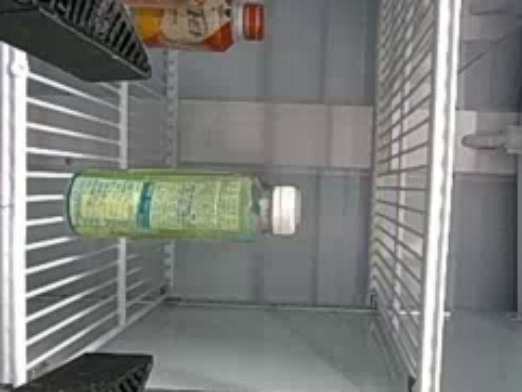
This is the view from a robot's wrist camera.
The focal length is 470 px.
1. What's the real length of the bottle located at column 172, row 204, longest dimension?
18.2 cm
